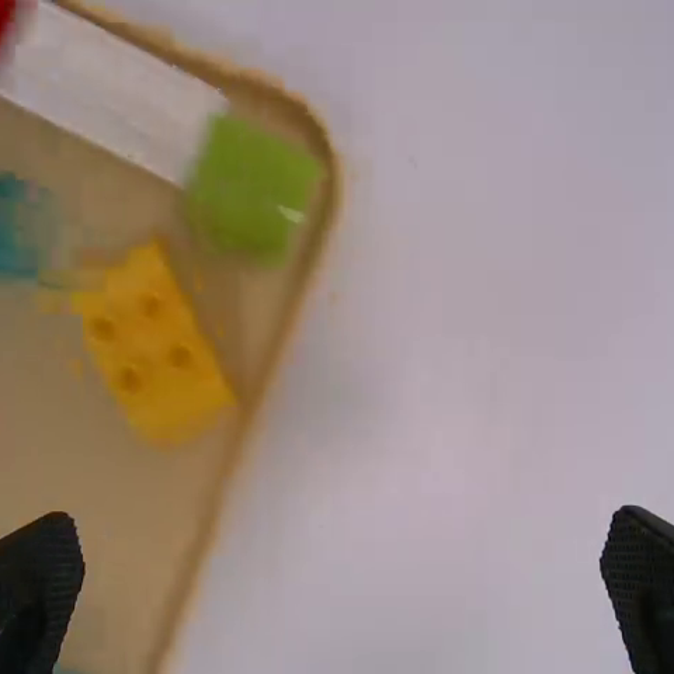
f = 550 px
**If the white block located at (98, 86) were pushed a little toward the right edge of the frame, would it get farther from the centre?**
no

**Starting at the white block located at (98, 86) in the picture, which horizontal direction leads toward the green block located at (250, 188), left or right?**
right

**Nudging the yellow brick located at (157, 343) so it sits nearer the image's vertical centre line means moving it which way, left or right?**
right

